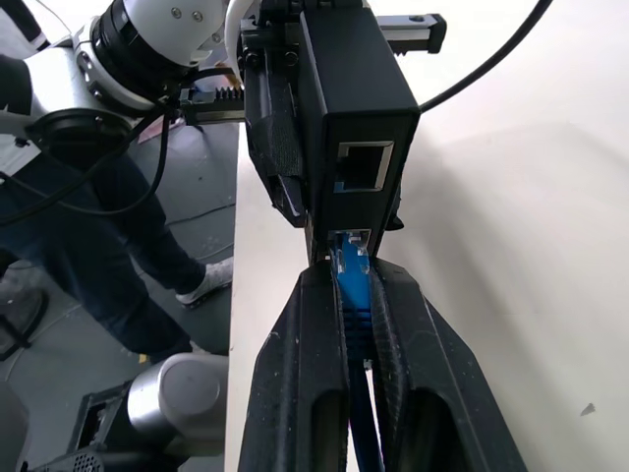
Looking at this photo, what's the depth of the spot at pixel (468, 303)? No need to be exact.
8in
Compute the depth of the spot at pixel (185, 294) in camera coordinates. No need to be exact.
51in
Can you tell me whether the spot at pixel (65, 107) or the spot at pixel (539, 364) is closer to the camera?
the spot at pixel (539, 364)
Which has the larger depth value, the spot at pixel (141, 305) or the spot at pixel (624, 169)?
the spot at pixel (141, 305)
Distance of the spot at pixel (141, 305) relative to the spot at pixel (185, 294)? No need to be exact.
13in
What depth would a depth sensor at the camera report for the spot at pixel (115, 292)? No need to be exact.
36in
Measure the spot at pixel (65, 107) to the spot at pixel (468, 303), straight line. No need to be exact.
10in
